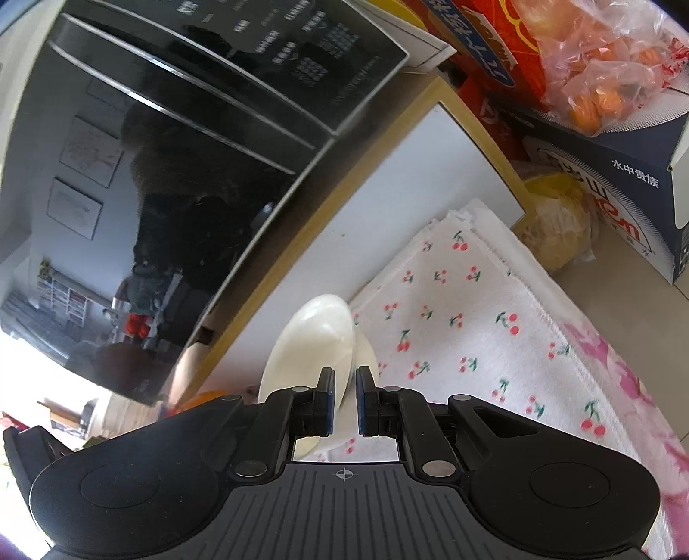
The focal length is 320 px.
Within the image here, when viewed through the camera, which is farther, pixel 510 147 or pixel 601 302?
pixel 510 147

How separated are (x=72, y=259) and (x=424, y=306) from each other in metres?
0.30

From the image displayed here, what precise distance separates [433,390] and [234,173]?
7.78 inches

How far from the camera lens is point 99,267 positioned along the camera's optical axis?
21.5 cm

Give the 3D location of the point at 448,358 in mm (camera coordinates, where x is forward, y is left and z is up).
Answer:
(204, -68, -41)

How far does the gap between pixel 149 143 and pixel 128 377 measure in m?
0.26

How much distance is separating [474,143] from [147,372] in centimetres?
40.3

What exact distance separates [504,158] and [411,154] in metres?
0.10

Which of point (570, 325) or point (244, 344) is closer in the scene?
point (570, 325)

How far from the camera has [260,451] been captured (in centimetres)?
6.1

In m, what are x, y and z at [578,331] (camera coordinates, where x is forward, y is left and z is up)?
(0.141, -0.127, -0.018)

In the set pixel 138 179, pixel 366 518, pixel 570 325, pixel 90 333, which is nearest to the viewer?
pixel 366 518

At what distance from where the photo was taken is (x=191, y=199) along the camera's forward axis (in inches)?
8.03

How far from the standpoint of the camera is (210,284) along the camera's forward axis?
247 mm

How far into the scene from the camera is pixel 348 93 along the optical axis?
0.17 meters

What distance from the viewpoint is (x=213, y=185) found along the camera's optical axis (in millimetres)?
201

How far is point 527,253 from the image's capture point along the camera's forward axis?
0.19 metres

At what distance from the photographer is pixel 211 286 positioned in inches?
9.78

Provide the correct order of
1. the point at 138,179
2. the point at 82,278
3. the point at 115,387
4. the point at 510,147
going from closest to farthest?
the point at 138,179, the point at 82,278, the point at 115,387, the point at 510,147

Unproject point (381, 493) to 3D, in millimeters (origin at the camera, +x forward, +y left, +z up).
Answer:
(50, -6, -35)

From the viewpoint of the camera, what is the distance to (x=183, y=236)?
8.64 inches

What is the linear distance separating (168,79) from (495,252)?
9.50 inches

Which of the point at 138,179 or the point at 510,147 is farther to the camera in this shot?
the point at 510,147
